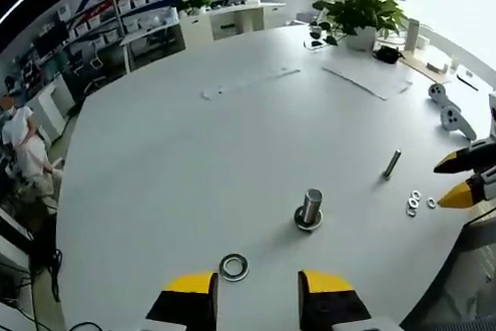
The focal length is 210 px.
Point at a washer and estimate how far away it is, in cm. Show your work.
Pixel: (234, 257)
Edges: (219, 267), (248, 267)
Apparent size = 248 - 219 = 29 px
Real size ~ 3.6 cm
Depth = focal length * real size / apparent size = 210 * 3.6 / 29 = 26.1 cm
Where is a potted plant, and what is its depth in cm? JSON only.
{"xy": [348, 23], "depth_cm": 60.5}
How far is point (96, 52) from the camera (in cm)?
290.0
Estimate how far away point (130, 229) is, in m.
0.290
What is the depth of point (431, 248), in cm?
22.0
